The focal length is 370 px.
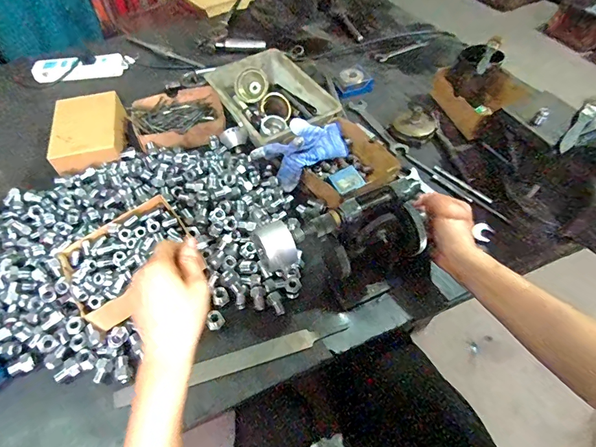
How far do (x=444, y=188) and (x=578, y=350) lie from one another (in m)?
0.307

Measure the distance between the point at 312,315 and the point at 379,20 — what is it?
2.725ft

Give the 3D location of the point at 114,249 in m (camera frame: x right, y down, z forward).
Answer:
(-0.238, 0.033, 0.453)

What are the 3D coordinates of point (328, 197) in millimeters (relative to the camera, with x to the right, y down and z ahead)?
(46, -42, 605)

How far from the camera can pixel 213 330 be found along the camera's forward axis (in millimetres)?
477

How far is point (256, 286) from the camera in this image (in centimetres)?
50.3

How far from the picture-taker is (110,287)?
1.364 feet

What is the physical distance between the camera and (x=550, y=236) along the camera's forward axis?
2.001 ft

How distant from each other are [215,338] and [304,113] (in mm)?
451

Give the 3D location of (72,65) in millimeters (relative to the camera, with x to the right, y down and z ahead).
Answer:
(-541, -377, 828)

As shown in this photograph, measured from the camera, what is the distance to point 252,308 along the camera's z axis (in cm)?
49.5

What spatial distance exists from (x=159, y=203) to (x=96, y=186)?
197mm

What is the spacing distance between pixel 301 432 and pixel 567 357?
35.2 centimetres

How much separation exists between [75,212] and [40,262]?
0.331 ft

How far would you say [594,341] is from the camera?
41.7 cm

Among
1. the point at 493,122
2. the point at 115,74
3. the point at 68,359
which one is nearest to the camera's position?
the point at 68,359

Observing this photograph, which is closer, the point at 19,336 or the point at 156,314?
the point at 156,314

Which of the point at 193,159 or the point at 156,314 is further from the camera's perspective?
the point at 193,159

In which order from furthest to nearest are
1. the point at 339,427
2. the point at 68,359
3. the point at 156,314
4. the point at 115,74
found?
the point at 115,74
the point at 339,427
the point at 68,359
the point at 156,314

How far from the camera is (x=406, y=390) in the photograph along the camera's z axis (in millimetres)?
569

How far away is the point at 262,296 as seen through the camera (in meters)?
0.498

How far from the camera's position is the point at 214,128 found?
27.62 inches
